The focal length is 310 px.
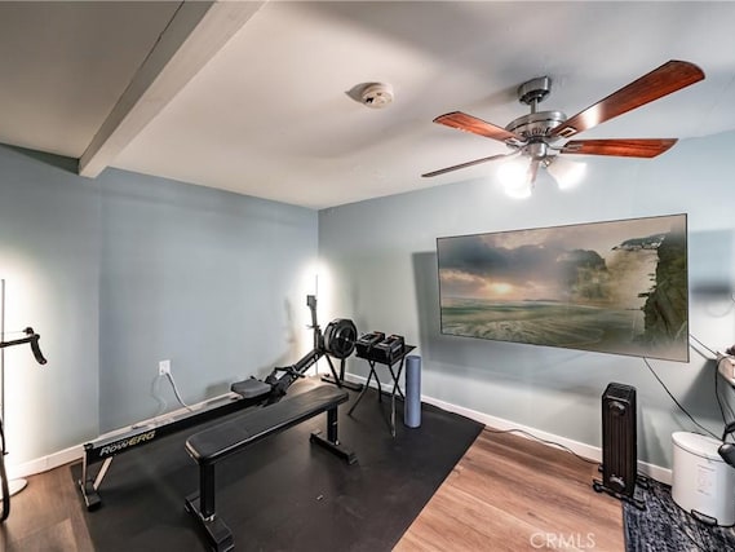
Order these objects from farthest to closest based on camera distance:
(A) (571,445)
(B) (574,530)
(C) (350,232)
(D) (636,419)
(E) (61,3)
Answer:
(C) (350,232) → (A) (571,445) → (D) (636,419) → (B) (574,530) → (E) (61,3)

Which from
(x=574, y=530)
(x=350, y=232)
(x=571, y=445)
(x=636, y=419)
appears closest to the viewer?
(x=574, y=530)

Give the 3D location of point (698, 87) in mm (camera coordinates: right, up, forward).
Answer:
(1643, 937, 1498)

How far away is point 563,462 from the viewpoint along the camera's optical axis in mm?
2425

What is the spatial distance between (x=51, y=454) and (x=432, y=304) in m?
3.46

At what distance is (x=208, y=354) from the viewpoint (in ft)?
10.9

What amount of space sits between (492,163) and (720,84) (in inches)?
50.2

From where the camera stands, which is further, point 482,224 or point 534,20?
point 482,224

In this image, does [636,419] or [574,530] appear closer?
[574,530]

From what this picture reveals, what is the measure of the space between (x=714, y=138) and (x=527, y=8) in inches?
79.6

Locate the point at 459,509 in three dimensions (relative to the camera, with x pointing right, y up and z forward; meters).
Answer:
(0.59, -1.51, 1.96)

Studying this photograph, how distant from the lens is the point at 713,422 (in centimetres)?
203

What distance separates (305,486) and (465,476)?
1.18 metres

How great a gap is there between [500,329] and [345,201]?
247cm

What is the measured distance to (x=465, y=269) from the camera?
111 inches

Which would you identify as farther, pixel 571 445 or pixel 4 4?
pixel 571 445

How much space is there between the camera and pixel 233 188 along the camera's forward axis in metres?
3.38

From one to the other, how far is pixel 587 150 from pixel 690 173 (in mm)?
1287

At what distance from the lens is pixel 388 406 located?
345 centimetres

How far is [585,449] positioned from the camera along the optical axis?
249 cm

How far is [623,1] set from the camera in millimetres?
1039

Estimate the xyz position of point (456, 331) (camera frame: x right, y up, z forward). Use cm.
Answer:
(86, -54, 294)

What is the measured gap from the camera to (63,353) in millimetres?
2402
